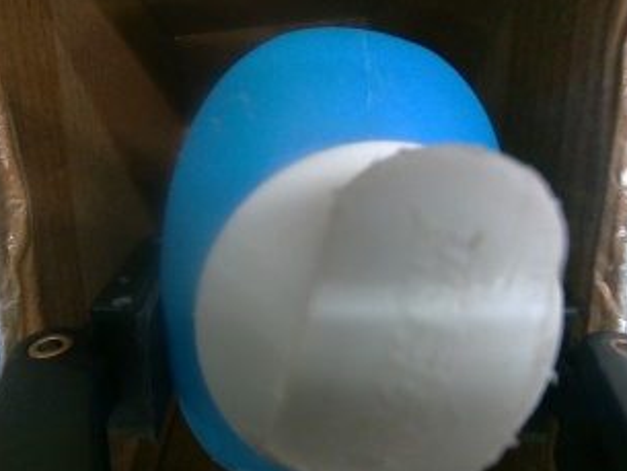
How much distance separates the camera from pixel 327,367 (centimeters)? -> Roughly 5.5 cm from the viewpoint.
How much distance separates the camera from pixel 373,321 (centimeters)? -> Roughly 5.5 cm from the viewpoint.
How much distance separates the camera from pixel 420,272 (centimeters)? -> Roughly 5.5 cm from the viewpoint.
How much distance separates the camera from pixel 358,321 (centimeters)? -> Roughly 5.4 cm from the viewpoint.
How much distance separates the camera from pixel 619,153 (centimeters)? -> Roughly 7.5 cm from the viewpoint.
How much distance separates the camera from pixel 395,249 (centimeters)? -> Roughly 5.5 cm from the viewpoint.
